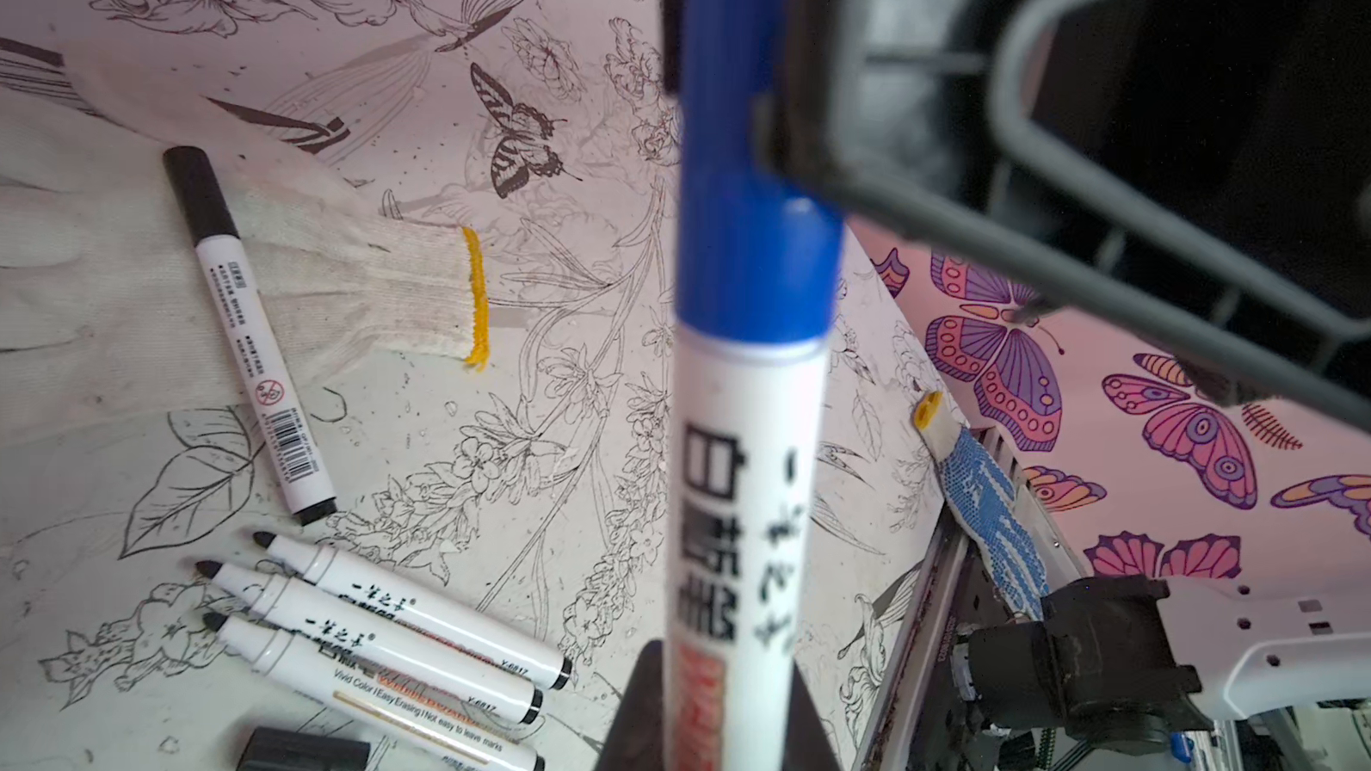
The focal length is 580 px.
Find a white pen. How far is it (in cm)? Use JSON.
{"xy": [340, 572], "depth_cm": 20.5}
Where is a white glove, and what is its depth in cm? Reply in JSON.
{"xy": [71, 332], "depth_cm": 18.6}
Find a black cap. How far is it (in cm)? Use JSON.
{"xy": [294, 759], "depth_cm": 18.0}
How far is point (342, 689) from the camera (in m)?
0.194
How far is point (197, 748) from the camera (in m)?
0.175
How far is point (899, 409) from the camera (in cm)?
55.3
